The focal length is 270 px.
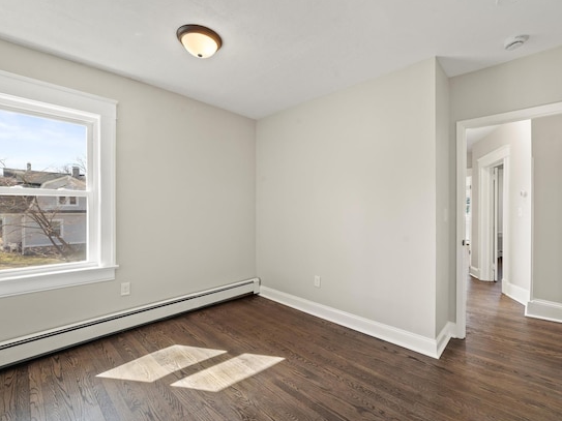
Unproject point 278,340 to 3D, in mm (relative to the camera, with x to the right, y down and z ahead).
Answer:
(-10, 1281, 2644)

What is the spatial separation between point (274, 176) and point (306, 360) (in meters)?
2.41

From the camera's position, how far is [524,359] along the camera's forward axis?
2.15m

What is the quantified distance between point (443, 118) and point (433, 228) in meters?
1.07

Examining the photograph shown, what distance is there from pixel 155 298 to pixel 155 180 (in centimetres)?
134

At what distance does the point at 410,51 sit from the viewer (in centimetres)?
225

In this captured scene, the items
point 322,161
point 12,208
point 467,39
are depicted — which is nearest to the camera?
point 467,39

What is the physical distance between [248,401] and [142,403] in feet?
2.30

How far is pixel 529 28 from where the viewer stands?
1.90m

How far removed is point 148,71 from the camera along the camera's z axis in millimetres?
2789

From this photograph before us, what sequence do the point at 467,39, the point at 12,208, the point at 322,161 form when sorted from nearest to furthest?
the point at 467,39
the point at 12,208
the point at 322,161

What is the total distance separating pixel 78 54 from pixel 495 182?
6261 millimetres

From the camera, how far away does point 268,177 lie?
157 inches

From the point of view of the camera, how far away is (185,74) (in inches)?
111

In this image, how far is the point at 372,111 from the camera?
2765 mm

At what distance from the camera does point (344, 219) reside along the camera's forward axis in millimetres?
3039

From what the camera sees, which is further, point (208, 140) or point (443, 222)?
point (208, 140)

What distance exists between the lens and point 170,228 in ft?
10.8

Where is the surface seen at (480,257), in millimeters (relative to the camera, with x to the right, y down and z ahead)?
(3660, 851, 4711)

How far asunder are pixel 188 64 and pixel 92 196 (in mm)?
1596

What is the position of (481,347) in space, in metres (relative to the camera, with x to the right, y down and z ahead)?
(1.87, 1.27, 2.38)

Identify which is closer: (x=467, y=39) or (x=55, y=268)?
(x=467, y=39)

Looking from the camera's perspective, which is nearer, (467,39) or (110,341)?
(467,39)
